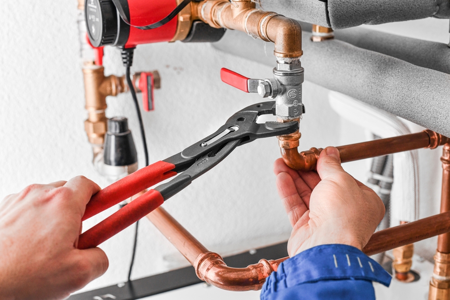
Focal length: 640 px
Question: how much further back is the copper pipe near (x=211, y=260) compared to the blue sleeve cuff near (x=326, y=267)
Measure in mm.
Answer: 96 mm.

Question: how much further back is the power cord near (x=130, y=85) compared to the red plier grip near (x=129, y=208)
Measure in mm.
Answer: 412 mm.

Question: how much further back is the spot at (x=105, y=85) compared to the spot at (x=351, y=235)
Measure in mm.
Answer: 426 mm.

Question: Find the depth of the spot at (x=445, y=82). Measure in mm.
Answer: 686 mm.

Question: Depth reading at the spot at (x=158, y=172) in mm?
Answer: 692 mm.

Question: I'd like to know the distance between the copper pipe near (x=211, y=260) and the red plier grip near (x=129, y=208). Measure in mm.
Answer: 122 mm.

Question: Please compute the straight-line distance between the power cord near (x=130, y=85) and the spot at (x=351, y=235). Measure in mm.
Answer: 531 mm.

